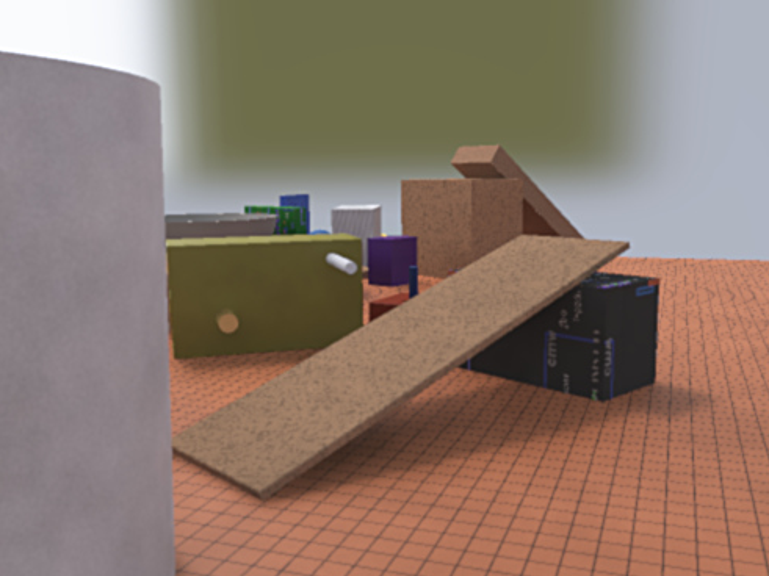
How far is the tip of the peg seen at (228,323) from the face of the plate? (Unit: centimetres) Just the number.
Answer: 2.0
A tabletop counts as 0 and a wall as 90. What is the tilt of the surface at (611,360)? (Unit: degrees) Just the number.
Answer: 90
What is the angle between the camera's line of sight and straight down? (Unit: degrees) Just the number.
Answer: 82
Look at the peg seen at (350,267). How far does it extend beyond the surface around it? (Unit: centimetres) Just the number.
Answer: 5.3
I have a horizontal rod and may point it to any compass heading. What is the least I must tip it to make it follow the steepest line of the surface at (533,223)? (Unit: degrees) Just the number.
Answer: 37
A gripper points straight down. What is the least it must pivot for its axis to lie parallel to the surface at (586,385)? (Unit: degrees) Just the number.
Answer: 0
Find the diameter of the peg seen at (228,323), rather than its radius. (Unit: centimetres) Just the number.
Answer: 1.2
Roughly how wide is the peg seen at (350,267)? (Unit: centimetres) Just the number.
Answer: 0.7
